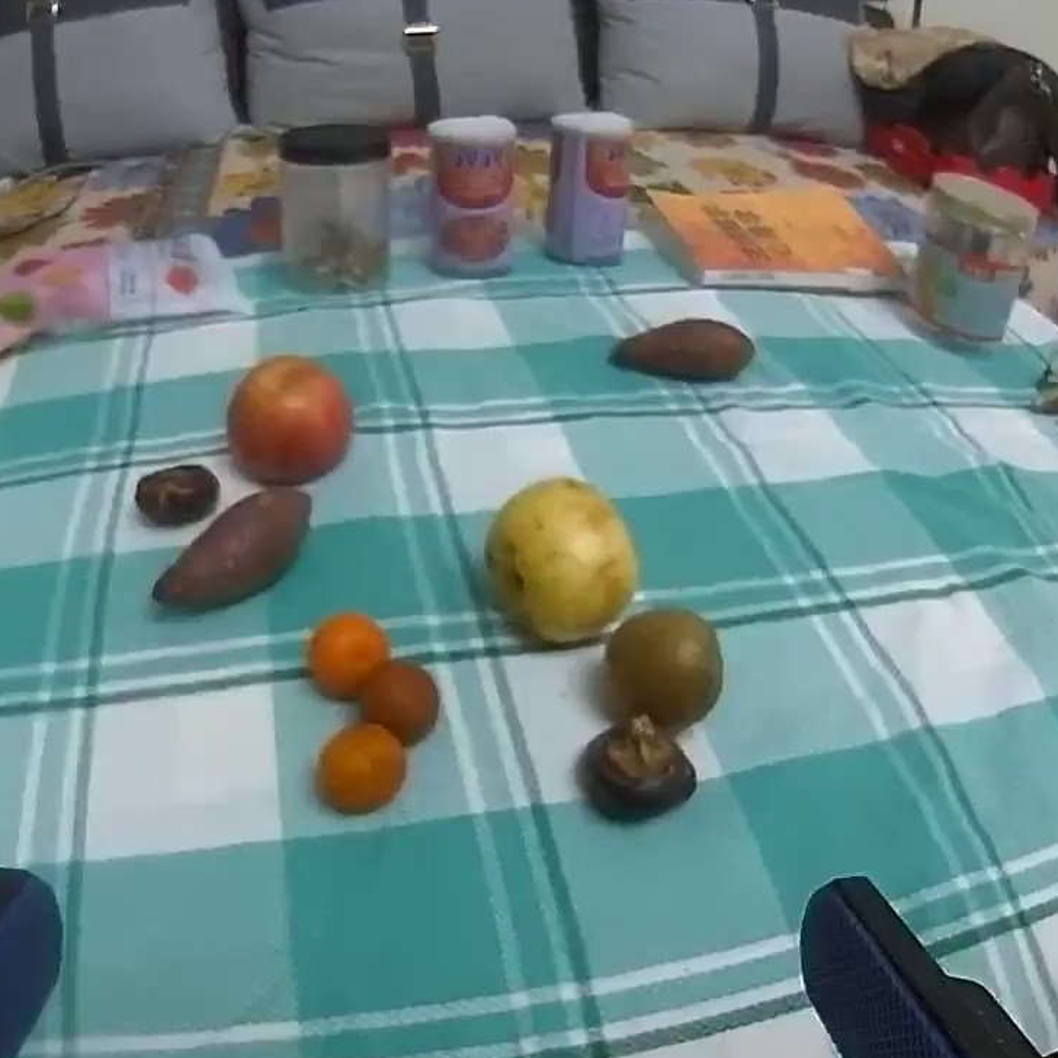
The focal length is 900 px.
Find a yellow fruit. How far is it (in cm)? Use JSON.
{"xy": [563, 563], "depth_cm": 34.8}
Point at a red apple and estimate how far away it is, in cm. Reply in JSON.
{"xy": [288, 412], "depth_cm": 44.0}
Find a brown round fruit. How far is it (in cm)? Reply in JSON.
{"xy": [401, 693], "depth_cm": 33.4}
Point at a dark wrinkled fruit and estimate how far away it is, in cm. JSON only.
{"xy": [692, 346], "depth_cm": 52.5}
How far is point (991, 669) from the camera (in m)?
0.364
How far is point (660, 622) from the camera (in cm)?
33.3
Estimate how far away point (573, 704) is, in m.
0.359
